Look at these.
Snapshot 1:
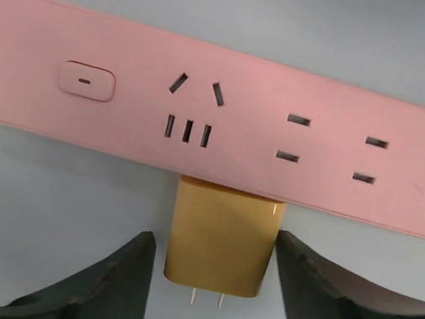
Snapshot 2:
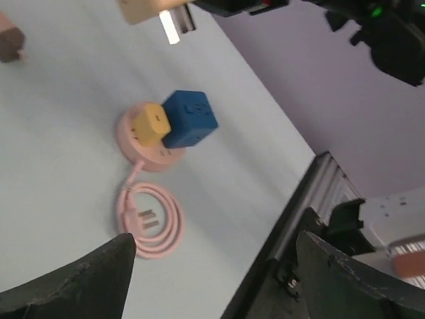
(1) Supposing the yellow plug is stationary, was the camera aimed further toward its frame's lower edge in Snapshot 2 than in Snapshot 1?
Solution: yes
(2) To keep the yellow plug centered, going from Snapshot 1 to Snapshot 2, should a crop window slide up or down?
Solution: up
